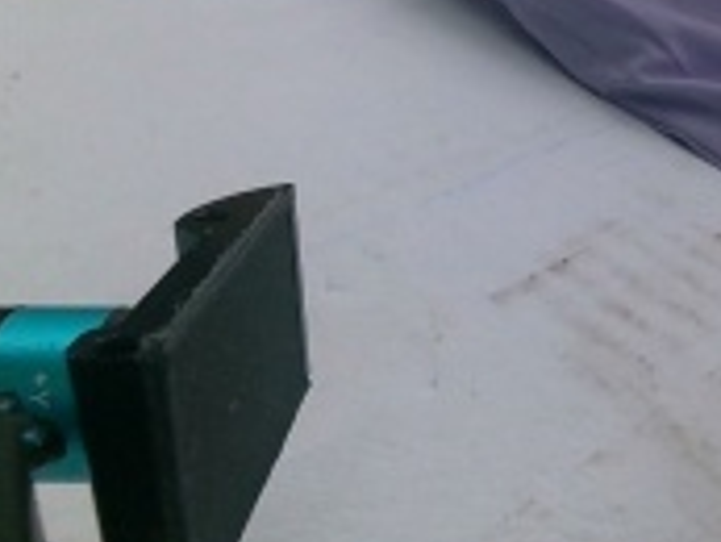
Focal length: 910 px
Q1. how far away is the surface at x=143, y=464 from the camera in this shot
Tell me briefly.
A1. 7.9 cm from the camera.

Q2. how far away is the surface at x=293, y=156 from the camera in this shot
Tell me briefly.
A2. 25.4 cm from the camera.

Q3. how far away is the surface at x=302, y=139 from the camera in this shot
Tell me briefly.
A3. 26.0 cm from the camera.

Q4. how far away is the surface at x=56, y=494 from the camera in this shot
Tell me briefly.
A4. 17.1 cm from the camera.

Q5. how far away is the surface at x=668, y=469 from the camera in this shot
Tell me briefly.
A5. 17.4 cm from the camera.

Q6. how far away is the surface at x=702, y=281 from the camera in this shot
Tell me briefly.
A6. 21.8 cm from the camera.

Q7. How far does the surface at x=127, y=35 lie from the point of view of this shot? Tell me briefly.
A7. 30.5 cm, roughly.

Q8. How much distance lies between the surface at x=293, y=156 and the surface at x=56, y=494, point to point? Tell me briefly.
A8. Estimated: 11.5 cm.

